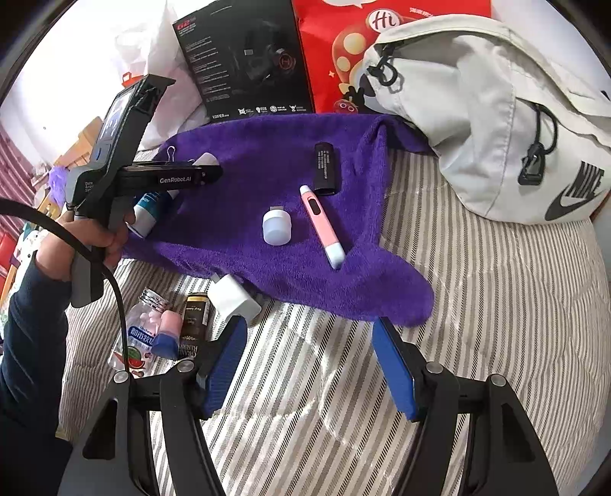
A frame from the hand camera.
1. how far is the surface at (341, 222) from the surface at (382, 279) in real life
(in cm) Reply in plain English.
My estimate is 7.8 cm.
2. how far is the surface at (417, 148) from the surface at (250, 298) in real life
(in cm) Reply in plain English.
My estimate is 23.5 cm.
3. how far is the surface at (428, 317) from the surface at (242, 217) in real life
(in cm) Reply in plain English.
My estimate is 18.3 cm.
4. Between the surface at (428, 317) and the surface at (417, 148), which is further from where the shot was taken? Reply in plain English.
the surface at (417, 148)
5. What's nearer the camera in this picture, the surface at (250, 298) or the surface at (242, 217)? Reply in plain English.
Should be the surface at (250, 298).
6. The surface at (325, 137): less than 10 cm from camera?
No.
